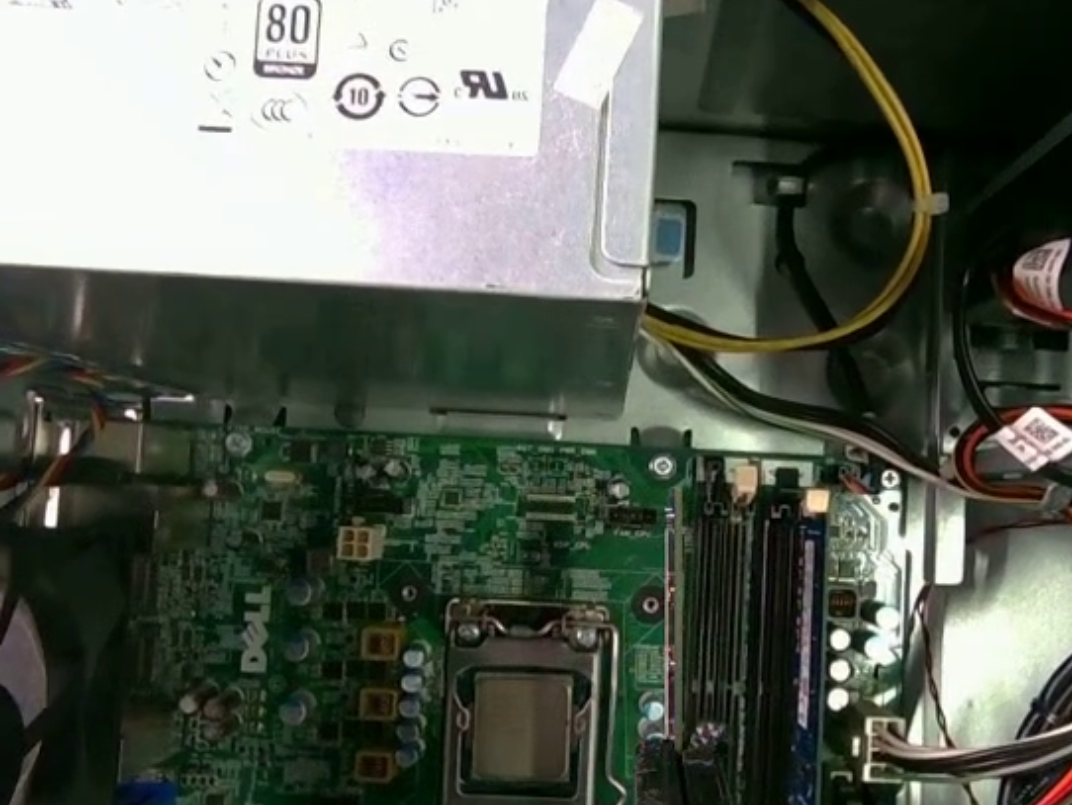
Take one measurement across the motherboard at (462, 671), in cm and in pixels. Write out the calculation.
Actual size ≈ 23.3 cm
Opposite edges: (140, 680), (897, 660)
Size in the image = √((897 - 140)² + (680 - 660)²) = 757 px
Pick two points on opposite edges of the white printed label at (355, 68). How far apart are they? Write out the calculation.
Actual size ≈ 4.7 cm
Opposite edges: (196, 68), (542, 68)
Size in the image = 542 - 196 = 346 px
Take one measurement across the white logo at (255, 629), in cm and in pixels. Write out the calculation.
Actual size ≈ 2.5 cm
Opposite edges: (252, 674), (258, 591)
Size in the image = √((258 - 252)² + (674 - 591)²) = 83 px
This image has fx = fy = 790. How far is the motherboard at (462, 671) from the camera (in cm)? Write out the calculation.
Depth = focal length × actual size / size in the image = 790 × 23.3 / 757 = 24.3 cm
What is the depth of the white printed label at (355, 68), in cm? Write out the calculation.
Depth = focal length × actual size / size in the image = 790 × 4.7 / 346 = 10.7 cm
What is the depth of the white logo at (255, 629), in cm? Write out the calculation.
Depth = focal length × actual size / size in the image = 790 × 2.5 / 83 = 23.8 cm
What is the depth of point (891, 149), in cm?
26.5
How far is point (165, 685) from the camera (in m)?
0.239
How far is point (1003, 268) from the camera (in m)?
0.211
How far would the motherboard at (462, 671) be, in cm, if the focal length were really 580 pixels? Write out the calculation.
Depth = focal length × actual size / size in the image = 580 × 23.3 / 757 = 17.9 cm
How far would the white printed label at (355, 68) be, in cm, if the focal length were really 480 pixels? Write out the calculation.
Depth = focal length × actual size / size in the image = 480 × 4.7 / 346 = 6.5 cm
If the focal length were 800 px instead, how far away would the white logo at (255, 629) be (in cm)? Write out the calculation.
Depth = focal length × actual size / size in the image = 800 × 2.5 / 83 = 24.1 cm
